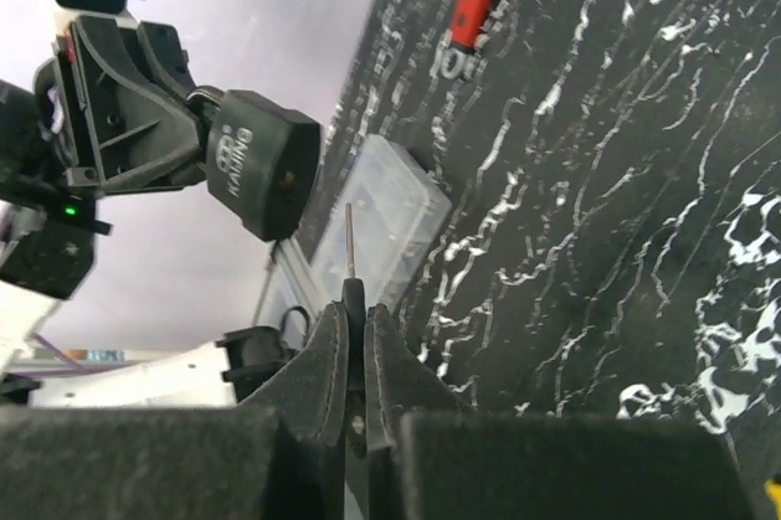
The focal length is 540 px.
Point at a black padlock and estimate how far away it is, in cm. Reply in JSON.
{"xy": [265, 139], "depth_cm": 23.0}
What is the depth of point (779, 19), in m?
0.292
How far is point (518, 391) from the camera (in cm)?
42.1
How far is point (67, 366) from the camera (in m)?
0.756
